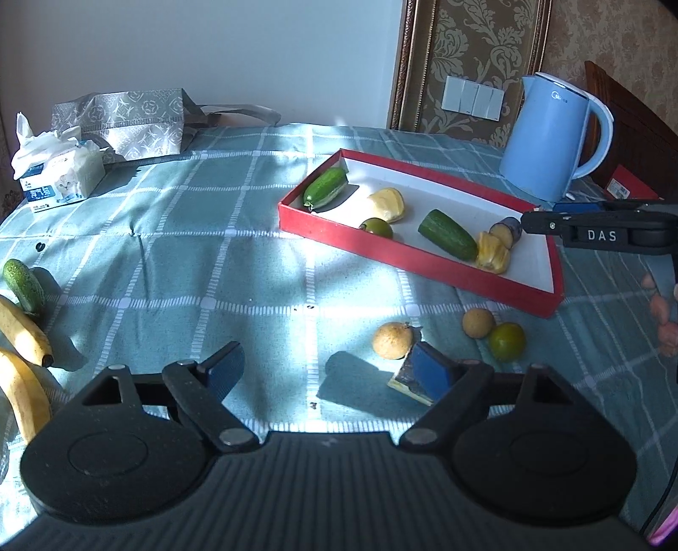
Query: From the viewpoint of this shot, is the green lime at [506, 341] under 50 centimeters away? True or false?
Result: true
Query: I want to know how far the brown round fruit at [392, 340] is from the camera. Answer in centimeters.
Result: 22.4 centimeters
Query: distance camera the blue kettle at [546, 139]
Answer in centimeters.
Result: 43.5 centimeters
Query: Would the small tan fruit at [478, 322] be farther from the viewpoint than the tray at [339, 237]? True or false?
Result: false
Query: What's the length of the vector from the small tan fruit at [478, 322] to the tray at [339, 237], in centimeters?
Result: 15.7 centimeters
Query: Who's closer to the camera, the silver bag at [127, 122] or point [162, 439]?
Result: point [162, 439]
